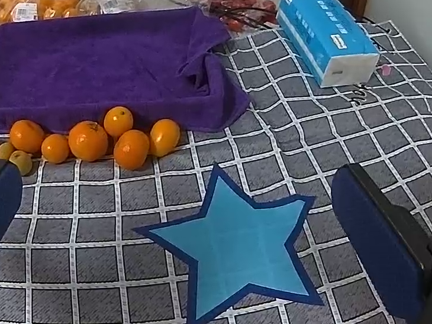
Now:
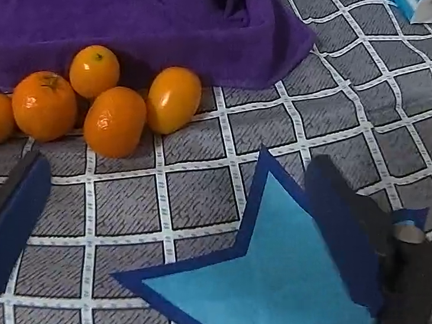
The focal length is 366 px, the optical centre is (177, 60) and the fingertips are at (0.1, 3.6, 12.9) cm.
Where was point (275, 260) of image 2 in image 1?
[221, 219]
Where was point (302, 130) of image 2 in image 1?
[237, 153]
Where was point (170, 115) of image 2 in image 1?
[162, 146]
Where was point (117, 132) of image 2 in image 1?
[133, 155]
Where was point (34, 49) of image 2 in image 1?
[74, 108]
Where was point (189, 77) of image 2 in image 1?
[173, 125]
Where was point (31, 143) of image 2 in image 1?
[79, 163]
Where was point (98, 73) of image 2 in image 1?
[122, 122]
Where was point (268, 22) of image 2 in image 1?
[220, 93]
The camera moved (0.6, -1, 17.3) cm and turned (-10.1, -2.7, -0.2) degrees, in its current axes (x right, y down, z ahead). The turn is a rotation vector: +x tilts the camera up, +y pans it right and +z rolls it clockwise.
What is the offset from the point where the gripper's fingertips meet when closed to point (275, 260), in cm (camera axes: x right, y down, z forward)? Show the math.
Same point in image 1: (221, 219)
Lens distortion: large, but it has little effect on this depth
Without the rotation = (221, 219) rotated by (10.1, 2.7, 0.2) degrees = (235, 148)
Disparity in y = 148 - 260 = -112 px
Pixels from centre = 148 - 60 = 88 px
Depth = (focal length * move down - pixels from centre * move ahead) / disparity = (366 * (-1) - 88 * 17.3) / (-112) = (-366 - 1522.4) / (-112) = -1888.4 / (-112) = 16.9 cm
Right of the camera ~ 5.2 cm
Down from the camera ~ 10.7 cm
Offset = (right, down, depth) - fingertips = (5.2, 10.7, 16.9) - (0.1, 3.6, 12.9) = (5.1, 7.1, 4.0) cm
Is that point where the fingertips would close? no
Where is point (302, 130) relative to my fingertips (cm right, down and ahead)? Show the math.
Same point in image 1: (237, 153)
Lens distortion: too large to triangulate
Depth by eye ~ 20.9 cm
Right of the camera ~ 7.5 cm
Down from the camera ~ 4.2 cm
Offset = (right, down, depth) - fingertips = (7.5, 4.2, 20.9) - (0.1, 3.6, 12.9) = (7.4, 0.6, 8.0) cm
Is that point where the fingertips would close? no
